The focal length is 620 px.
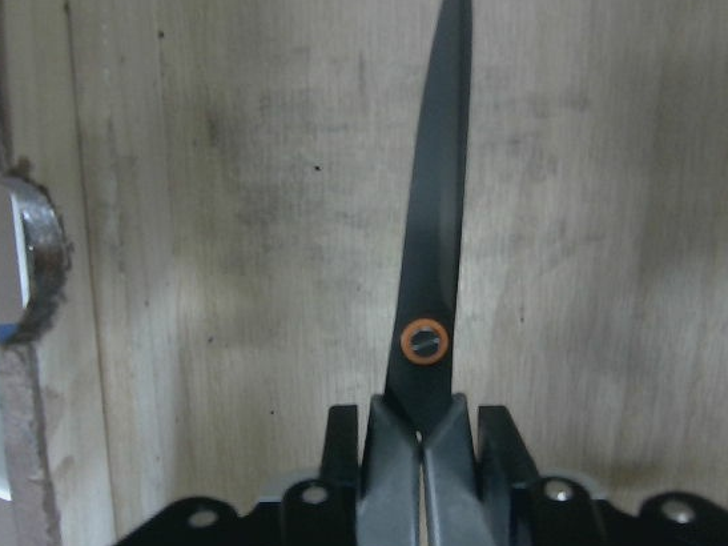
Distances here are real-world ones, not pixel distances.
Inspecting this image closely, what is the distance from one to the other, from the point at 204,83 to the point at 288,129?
1.21 inches

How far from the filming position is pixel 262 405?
0.215m

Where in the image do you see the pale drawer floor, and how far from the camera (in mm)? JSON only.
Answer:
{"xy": [206, 211], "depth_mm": 205}

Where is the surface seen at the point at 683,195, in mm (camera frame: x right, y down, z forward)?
(102, -25, 196)

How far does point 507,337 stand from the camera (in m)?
0.204

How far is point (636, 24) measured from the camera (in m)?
0.186

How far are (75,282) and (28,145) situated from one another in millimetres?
37

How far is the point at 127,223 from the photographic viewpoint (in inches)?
7.04

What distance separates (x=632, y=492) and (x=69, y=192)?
201 millimetres

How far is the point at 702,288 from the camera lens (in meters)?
0.202

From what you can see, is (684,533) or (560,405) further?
(560,405)

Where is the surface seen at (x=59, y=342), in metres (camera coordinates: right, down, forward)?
(-0.077, 0.018, 0.157)

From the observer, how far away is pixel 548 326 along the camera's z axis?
20.4 centimetres

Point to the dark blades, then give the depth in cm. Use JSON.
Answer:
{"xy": [435, 211], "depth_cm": 13.4}

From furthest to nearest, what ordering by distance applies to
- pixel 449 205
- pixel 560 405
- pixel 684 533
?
pixel 560 405 → pixel 449 205 → pixel 684 533

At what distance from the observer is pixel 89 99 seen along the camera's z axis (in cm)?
16.2

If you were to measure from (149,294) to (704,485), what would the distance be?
0.651ft

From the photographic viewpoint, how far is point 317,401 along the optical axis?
0.700ft

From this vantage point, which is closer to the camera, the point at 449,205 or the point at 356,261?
the point at 449,205
